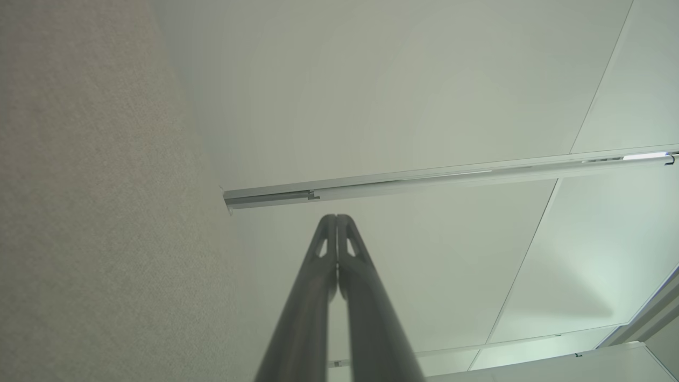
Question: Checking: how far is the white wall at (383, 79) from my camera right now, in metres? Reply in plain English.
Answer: The white wall at (383, 79) sits 0.603 m from the camera.

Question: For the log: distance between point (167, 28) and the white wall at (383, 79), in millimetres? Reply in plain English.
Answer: As the crow flies, point (167, 28) to the white wall at (383, 79) is 453 mm.

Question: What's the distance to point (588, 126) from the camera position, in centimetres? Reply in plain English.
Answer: The depth of point (588, 126) is 66.0 cm.

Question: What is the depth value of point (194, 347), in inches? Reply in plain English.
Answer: Point (194, 347) lies at roughly 10.2 in from the camera.

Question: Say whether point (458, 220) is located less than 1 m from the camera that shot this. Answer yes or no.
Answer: Yes.

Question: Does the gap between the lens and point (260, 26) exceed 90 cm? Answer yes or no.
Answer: No.

